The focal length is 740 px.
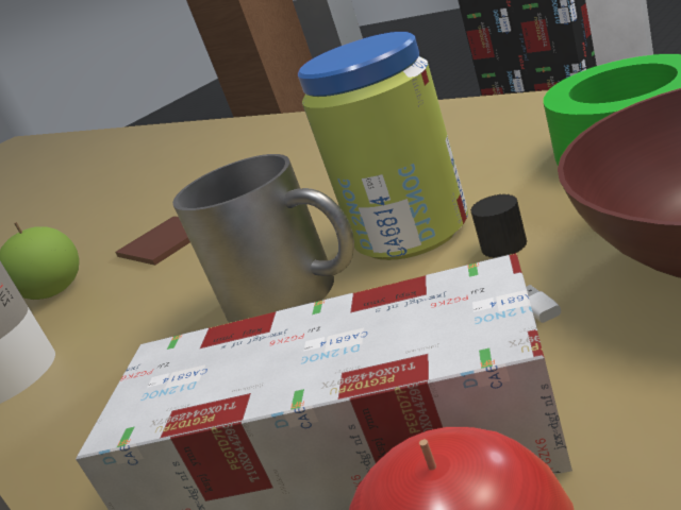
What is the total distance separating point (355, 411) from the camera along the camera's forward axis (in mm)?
288

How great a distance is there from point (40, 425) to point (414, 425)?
0.28m

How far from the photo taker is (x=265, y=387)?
311 millimetres

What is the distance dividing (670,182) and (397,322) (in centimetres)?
22.4

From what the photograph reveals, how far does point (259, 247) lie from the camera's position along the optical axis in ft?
1.50

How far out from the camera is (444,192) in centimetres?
48.7

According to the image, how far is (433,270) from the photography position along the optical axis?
47.6 cm

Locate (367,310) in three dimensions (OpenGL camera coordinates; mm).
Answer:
(13, -26, -339)

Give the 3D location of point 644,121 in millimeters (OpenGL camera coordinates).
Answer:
(187, 82, -445)

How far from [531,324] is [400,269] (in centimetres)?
20.8

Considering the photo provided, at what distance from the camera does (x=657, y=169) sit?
44.2 centimetres

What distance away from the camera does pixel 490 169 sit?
1.938 ft

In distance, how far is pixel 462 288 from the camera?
1.078ft

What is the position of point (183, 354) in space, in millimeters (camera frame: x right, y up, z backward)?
(-75, -48, -360)

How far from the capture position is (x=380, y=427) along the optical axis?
0.29m

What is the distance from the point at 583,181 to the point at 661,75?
0.18 m
